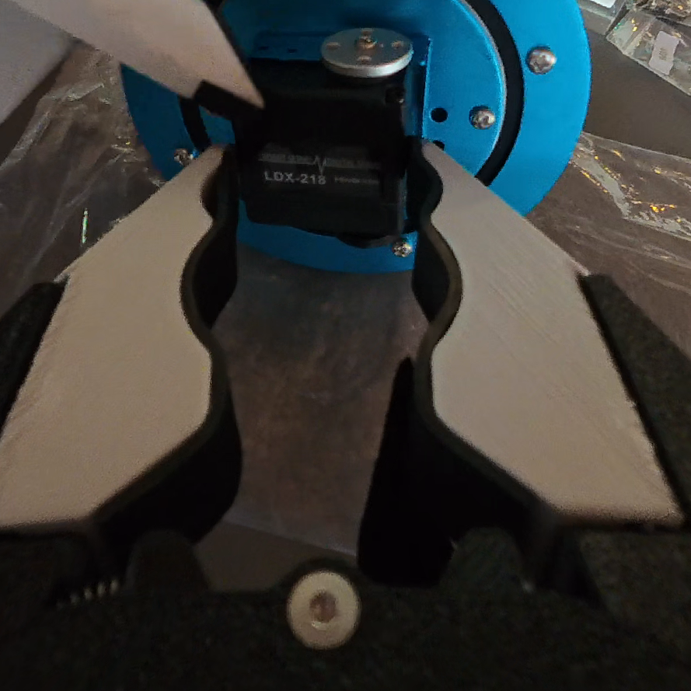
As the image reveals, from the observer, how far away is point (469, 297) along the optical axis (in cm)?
9.0

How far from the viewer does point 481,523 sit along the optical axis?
0.248 feet

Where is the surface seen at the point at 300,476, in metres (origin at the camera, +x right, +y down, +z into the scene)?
(-0.013, 0.034, 0.191)

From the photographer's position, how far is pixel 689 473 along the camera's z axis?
7.1 centimetres

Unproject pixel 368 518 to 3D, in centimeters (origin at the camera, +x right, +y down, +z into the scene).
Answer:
(0.6, 4.5, 19.1)

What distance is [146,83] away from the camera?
151 mm

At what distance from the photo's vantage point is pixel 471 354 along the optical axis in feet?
0.27

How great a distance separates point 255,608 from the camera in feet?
0.19

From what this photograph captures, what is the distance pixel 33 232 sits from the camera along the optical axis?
7.90 inches

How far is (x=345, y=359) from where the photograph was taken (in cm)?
20.4

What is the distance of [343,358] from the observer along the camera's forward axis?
0.20m
